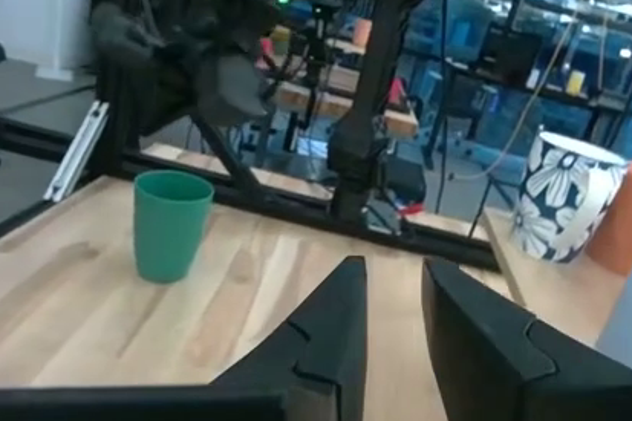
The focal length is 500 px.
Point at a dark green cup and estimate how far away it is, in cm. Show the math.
Pixel: (169, 218)
Edges: (170, 283), (175, 172)
Size in the image = √((175 - 170)² + (283 - 172)²) = 111 px
Physical size ≈ 11.8 cm
Distance = focal length × physical size / size in the image = 500 × 11.8 / 111 = 53.2 cm
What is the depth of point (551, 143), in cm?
43.5
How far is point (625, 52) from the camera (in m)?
4.741
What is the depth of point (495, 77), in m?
4.298
